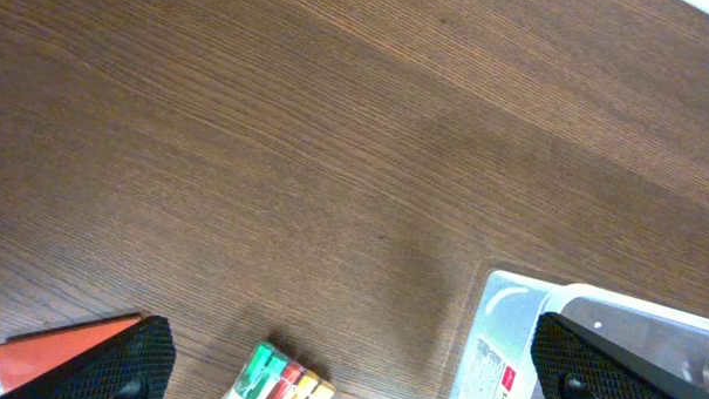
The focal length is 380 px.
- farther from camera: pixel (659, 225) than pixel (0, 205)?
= Yes.
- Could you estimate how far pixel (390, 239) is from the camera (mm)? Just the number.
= 293
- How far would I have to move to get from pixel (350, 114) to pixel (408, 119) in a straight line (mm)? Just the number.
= 44
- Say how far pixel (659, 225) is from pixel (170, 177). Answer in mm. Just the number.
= 394
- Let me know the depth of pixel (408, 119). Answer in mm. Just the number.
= 293
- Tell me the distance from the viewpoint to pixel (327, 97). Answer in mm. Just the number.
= 286
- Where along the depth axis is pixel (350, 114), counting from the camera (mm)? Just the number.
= 288
